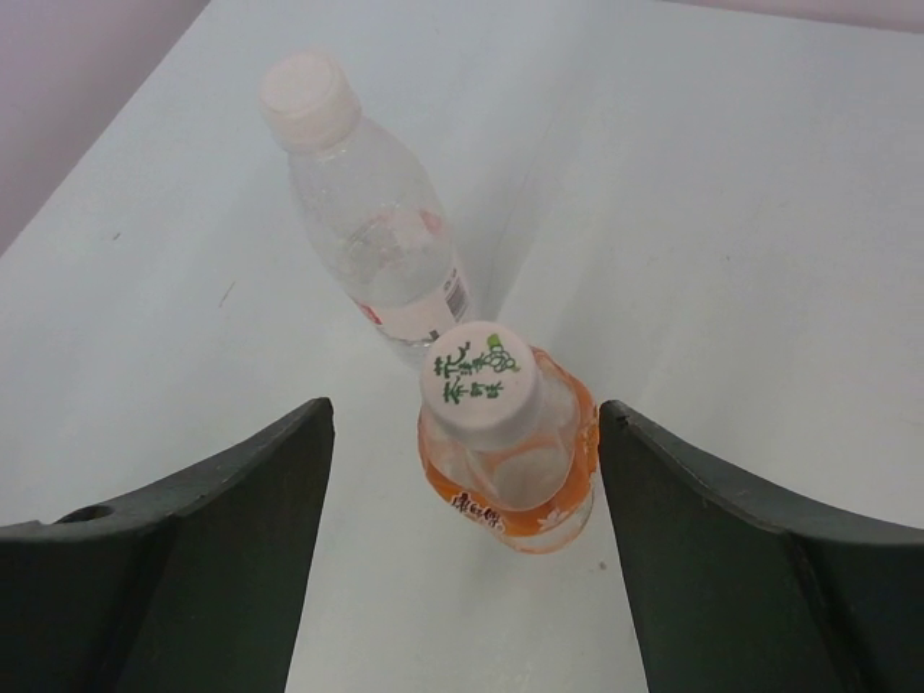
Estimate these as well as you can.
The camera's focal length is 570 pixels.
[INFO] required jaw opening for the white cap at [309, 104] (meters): 0.031
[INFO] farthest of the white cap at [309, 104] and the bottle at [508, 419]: white cap
